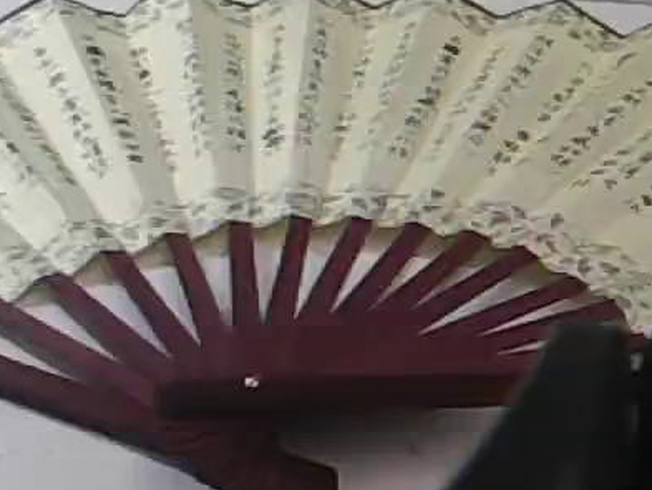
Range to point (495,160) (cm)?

~55.4 centimetres

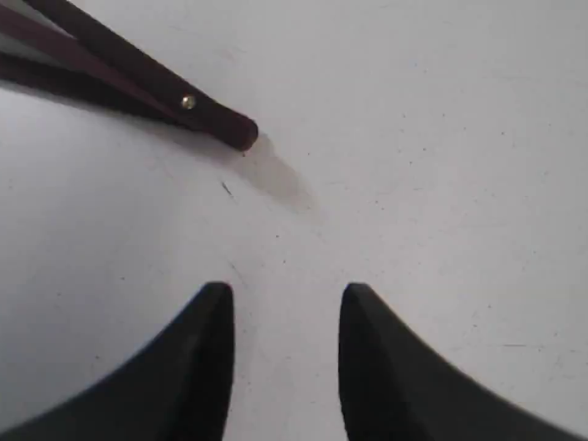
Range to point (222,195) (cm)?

~22.1 centimetres

